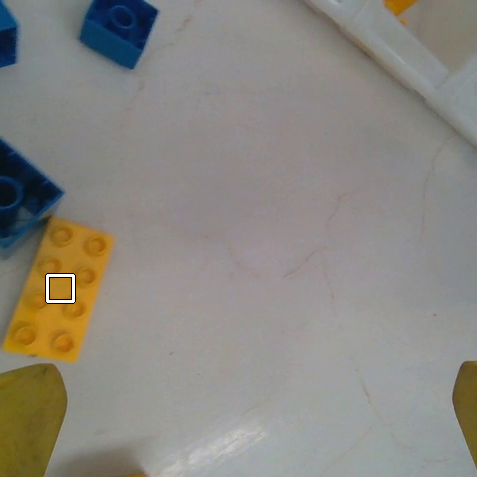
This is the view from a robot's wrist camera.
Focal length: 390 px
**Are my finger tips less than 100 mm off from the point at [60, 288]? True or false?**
false

